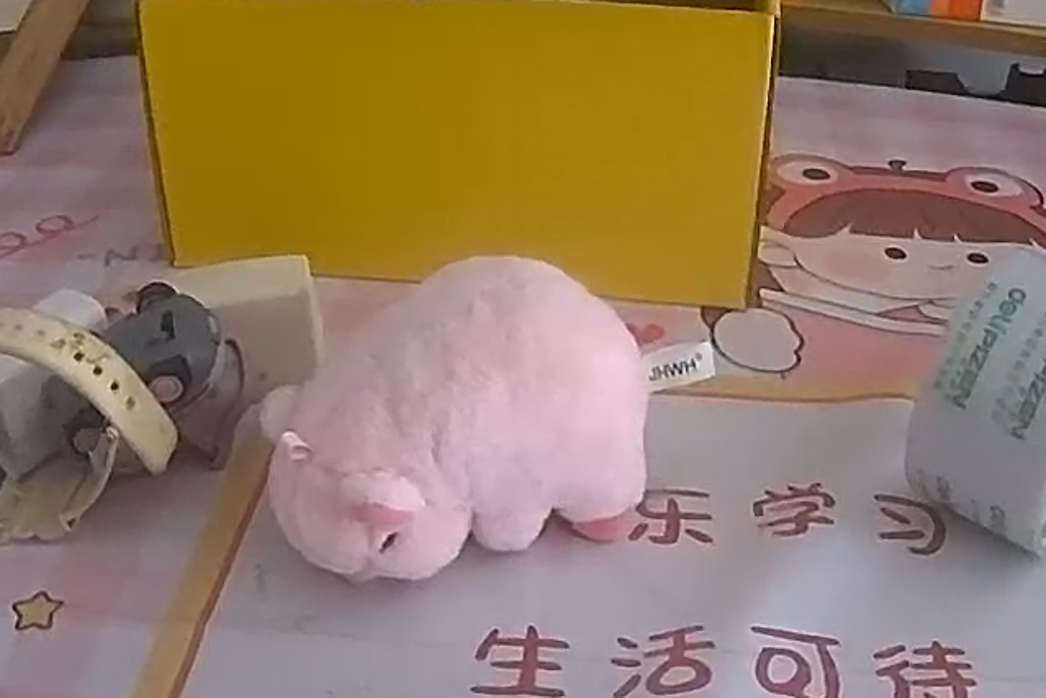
Q: Would it be a mistake to describe the tape roll as being to the left of the pink plush pig in this photo?
1: no 2: yes
A: 2
Q: After the pink plush pig and the tape roll trade places, the tape roll ends up on which side of where it started in the image, left or right?
1: left 2: right
A: 1
Q: Which side should I shove the grey toy car from, right or left, so it slides out of the frame across the closer side edge?
1: right 2: left
A: 1
Q: If the arm on the image's left takes whichever of the two is further left, which does it take, the cream block located at (270, 312) or the cream watch?
1: the cream block 2: the cream watch
A: 2
Q: If the wrist camera rolled 180 degrees about its lens axis, on which side of the cream watch would the cream block located at (270, 312) appear, left or right?
1: right 2: left
A: 2
